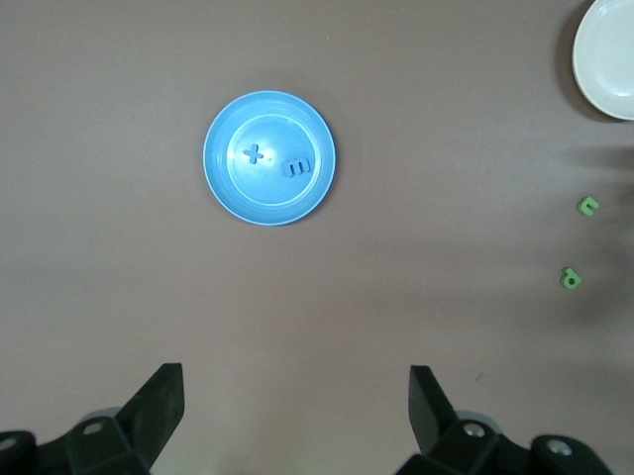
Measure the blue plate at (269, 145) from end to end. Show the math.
Actual size ≈ 19.8 cm
Edge pixels: (269, 91), (269, 225)
Size in the image = 225 - 91 = 134 px
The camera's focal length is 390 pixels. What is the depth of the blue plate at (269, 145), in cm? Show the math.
Depth = focal length · actual size / size in the image = 390 · 19.8 / 134 = 57.6 cm
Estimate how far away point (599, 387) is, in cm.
64.8
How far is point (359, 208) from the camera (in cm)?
60.9
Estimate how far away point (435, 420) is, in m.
0.116
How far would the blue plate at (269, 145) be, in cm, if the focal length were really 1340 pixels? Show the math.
Depth = focal length · actual size / size in the image = 1340 · 19.8 / 134 = 198.0 cm
